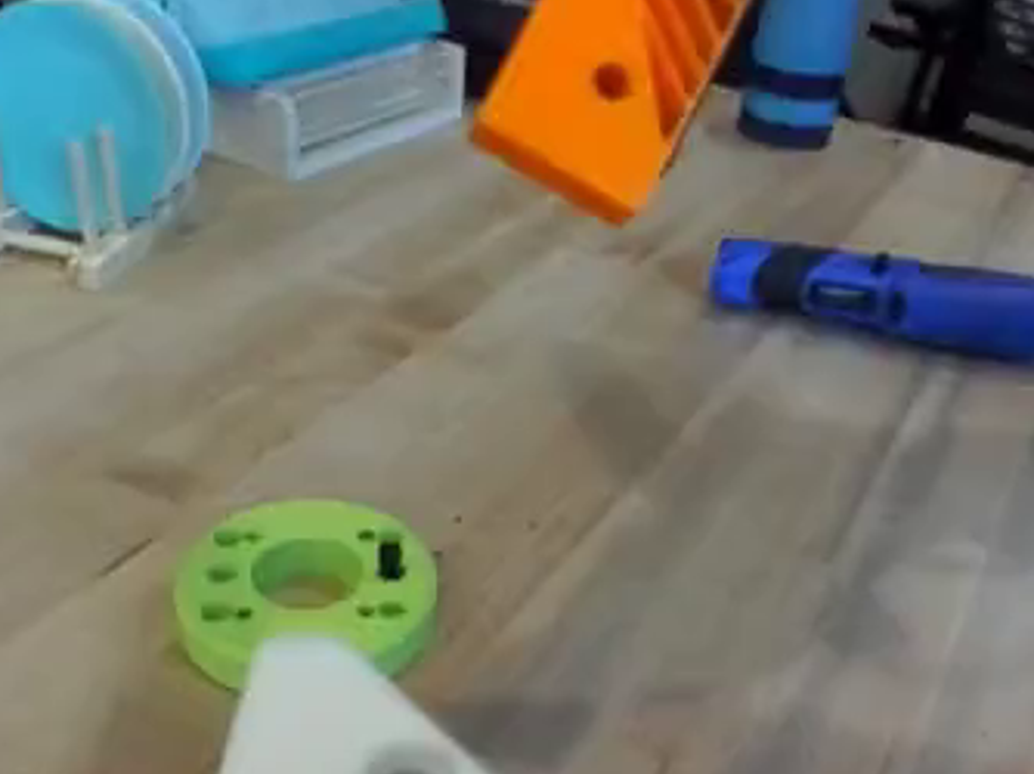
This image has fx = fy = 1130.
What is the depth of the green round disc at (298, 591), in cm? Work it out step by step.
True size ≈ 8.8 cm
Opposite edges: (174, 604), (436, 578)
Size in pixels = √((436 − 174)² + (604 − 578)²) = 263 px
Distance from the camera = focal length × true size / size in pixels = 1130 × 8.8 / 263 = 37.8 cm
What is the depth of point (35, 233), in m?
0.609
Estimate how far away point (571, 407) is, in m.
0.532
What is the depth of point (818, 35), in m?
0.825
